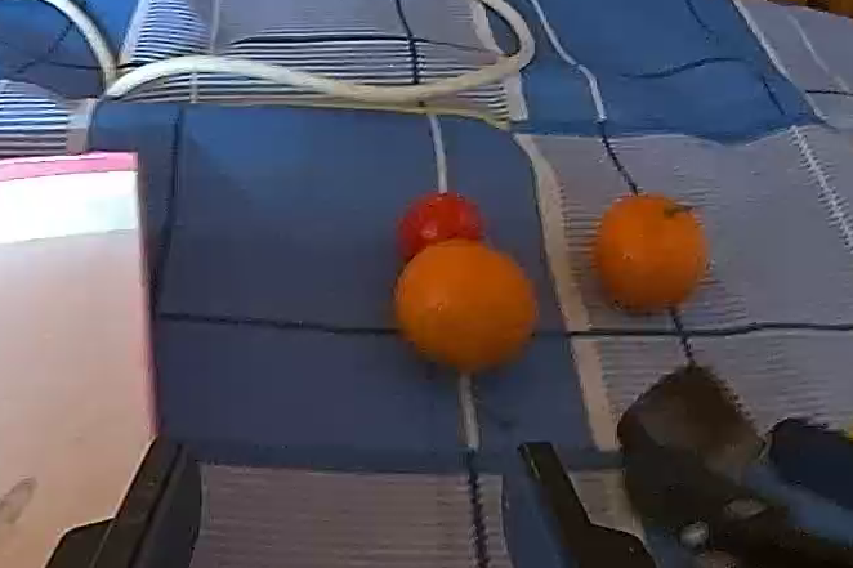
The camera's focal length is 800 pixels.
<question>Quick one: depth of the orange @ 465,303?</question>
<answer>Maybe 21.2 cm.</answer>
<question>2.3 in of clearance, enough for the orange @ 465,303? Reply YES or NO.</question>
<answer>YES</answer>
